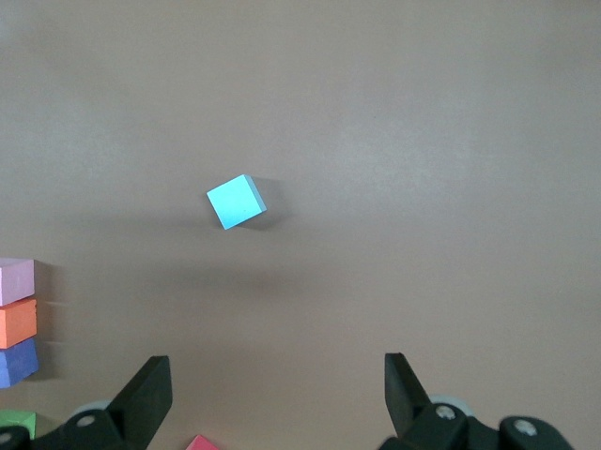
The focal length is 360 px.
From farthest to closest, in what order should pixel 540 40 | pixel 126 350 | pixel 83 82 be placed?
pixel 126 350, pixel 83 82, pixel 540 40

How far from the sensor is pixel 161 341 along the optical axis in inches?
23.60

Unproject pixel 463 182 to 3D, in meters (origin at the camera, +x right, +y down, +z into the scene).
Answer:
(0.245, -0.067, 0.551)

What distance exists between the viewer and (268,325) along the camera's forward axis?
58.8 centimetres

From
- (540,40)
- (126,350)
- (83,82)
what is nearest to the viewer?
(540,40)

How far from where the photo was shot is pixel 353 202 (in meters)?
0.562

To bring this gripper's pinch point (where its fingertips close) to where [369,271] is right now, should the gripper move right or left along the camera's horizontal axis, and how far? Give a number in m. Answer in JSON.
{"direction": "right", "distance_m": 0.116}

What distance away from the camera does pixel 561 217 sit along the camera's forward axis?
0.549 meters

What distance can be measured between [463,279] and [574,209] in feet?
0.643

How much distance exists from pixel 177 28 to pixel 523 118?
1.769 ft

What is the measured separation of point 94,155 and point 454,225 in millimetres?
576

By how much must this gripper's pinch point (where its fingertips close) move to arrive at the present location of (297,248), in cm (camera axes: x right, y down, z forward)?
(0.2, -2.4, 40.9)

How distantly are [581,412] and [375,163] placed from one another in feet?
1.700

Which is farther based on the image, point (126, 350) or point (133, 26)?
point (126, 350)

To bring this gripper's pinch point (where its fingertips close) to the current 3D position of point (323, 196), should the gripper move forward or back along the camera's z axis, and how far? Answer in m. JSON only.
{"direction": "forward", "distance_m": 0.400}

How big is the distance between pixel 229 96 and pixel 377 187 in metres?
0.267

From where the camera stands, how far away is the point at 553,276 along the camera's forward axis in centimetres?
55.8

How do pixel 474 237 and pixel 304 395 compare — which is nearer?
pixel 474 237

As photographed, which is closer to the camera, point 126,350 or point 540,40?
point 540,40

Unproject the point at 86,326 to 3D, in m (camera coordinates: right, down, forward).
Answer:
(-0.361, 0.168, 0.604)

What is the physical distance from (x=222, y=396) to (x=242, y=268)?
0.726ft

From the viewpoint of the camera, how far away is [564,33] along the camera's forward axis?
1.717ft

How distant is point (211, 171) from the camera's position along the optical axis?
568mm

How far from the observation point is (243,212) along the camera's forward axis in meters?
0.509

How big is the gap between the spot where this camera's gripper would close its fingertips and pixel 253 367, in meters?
0.470

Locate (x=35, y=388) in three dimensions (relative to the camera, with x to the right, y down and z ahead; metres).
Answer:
(-0.460, 0.280, 0.620)

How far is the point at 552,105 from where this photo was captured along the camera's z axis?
0.534 m
